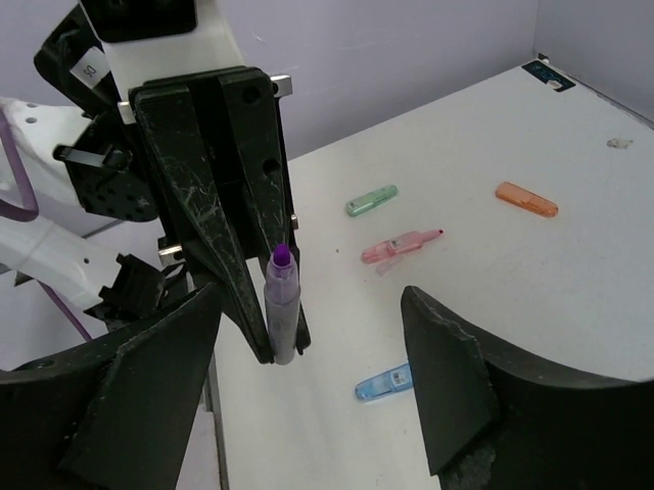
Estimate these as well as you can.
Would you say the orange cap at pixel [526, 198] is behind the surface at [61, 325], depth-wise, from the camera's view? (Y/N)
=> N
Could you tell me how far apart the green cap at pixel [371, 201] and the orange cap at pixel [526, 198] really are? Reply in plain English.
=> Straight-line distance, the green cap at pixel [371, 201] to the orange cap at pixel [526, 198]: 21.9 cm.
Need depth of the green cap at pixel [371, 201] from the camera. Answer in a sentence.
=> Measured from the camera, the green cap at pixel [371, 201] is 62.0 cm away.
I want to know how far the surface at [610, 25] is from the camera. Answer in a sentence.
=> The camera is separated from the surface at [610, 25] by 60.8 cm.
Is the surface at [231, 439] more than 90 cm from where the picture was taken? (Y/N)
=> N
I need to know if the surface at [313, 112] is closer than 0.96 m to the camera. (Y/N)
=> Y
